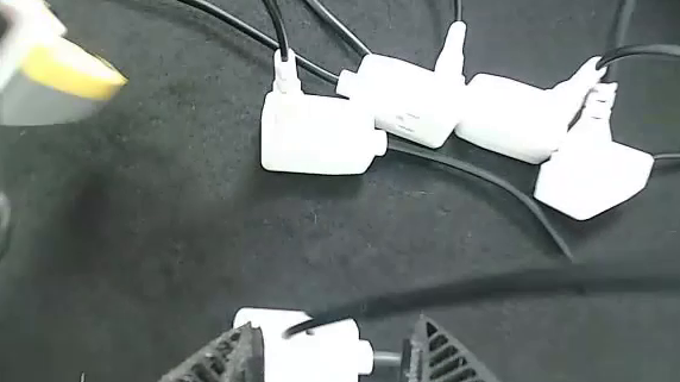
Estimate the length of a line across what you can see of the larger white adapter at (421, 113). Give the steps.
Physical size ≈ 4.2 cm
Opposite edges: (401, 60), (435, 148)
Apparent size = √((435 - 401)² + (148 - 60)²) = 94 px
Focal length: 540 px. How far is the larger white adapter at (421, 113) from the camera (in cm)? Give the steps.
Distance = focal length × physical size / apparent size = 540 × 4.2 / 94 = 24.1 cm
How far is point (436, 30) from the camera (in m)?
0.28
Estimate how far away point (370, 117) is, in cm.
24.4
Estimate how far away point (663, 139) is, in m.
0.29
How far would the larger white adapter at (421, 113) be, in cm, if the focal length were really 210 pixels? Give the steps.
Distance = focal length × physical size / apparent size = 210 × 4.2 / 94 = 9.4 cm
